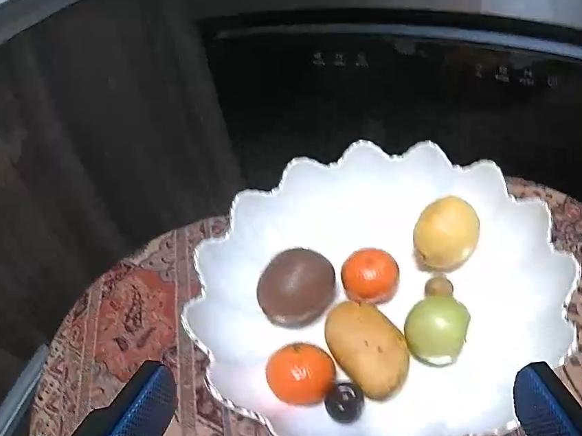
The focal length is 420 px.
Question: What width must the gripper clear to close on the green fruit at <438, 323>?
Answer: Somewhere near 4.3cm.

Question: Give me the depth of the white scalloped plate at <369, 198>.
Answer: 39.1cm, roughly.

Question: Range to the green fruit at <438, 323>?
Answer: Approximately 27.7cm.

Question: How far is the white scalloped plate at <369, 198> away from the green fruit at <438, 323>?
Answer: Around 15.4cm.

